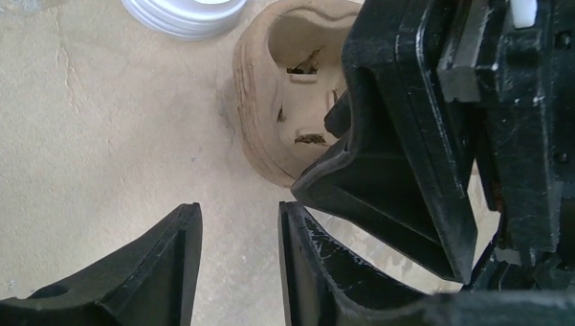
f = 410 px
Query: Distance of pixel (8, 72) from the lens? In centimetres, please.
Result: 21.1 cm
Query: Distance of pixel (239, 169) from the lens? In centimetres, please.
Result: 27.0 cm
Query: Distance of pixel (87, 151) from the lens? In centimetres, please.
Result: 22.7 cm
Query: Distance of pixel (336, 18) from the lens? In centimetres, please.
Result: 23.4 cm
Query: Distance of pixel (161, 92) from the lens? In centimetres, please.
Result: 25.0 cm
